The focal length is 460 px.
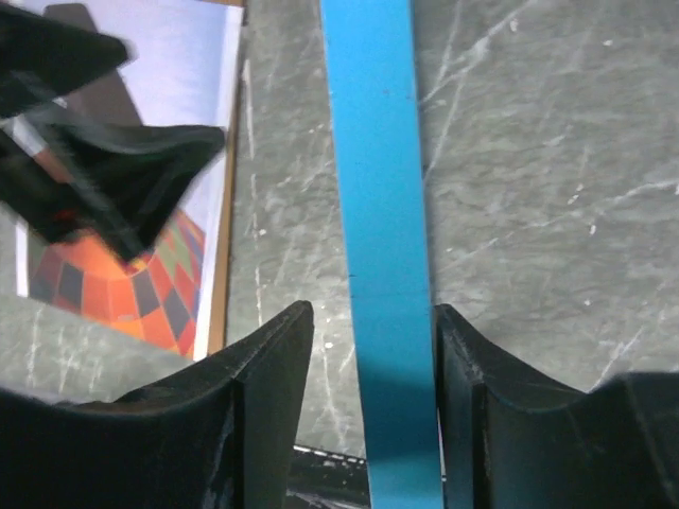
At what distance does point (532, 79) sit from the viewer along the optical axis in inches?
14.82

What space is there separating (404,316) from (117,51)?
25.1 cm

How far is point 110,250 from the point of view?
220mm

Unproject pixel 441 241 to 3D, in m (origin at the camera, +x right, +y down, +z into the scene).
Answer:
(0.100, -0.013, 0.437)

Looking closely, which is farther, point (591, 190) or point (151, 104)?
point (151, 104)

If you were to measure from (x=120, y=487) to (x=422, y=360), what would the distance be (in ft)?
0.262

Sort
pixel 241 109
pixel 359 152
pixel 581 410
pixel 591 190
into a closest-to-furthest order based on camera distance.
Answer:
1. pixel 581 410
2. pixel 359 152
3. pixel 591 190
4. pixel 241 109

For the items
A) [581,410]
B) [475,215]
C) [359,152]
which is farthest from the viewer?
[475,215]

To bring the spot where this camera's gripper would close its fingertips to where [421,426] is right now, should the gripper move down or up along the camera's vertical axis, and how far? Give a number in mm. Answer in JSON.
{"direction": "down", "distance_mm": 28}

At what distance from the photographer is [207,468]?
69 millimetres

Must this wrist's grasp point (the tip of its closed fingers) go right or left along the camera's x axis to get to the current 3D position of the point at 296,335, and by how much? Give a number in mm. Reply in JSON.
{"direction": "left", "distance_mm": 22}

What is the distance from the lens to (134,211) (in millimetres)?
225

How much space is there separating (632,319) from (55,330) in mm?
708

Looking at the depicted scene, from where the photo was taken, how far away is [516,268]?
1.363 feet

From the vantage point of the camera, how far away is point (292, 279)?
50.9cm

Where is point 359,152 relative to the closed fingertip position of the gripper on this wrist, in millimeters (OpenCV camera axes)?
(-6, -43, -36)

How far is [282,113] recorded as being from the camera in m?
0.471

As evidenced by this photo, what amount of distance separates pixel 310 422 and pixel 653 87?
480 mm

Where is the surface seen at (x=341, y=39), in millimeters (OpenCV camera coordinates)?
(1, -51, 109)

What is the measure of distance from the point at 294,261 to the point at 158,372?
0.257 m

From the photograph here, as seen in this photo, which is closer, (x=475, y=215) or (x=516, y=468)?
(x=516, y=468)

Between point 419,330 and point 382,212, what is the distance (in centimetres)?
3.2

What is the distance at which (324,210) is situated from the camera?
0.477m

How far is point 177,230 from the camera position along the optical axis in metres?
0.547

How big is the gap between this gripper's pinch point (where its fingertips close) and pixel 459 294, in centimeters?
31.2

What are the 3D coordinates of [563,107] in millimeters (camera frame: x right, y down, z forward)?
(191, -125, 371)

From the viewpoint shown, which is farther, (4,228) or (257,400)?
(4,228)
